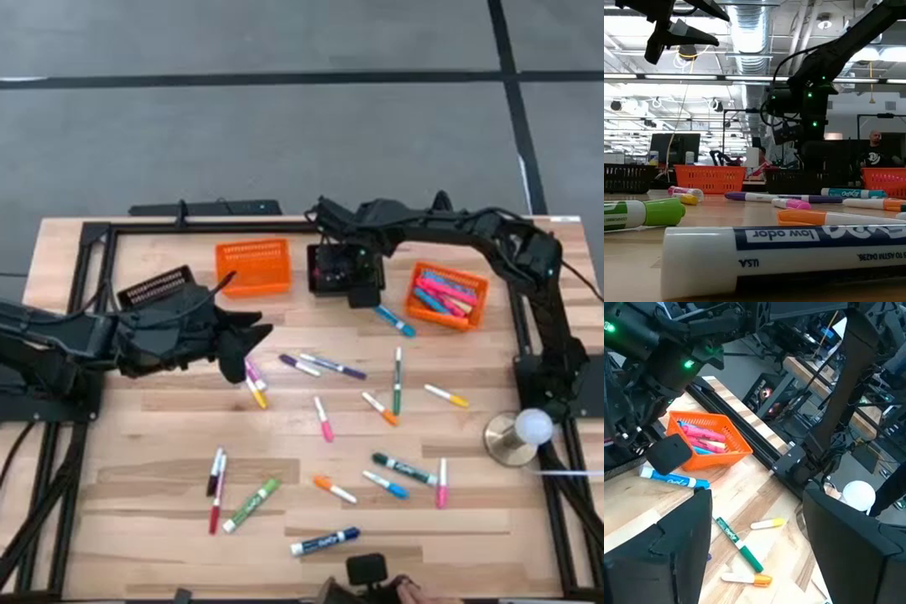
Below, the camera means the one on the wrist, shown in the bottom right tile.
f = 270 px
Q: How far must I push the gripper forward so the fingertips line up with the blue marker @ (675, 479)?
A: 30.6 cm.
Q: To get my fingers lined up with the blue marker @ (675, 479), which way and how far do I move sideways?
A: Left 10.9 cm.
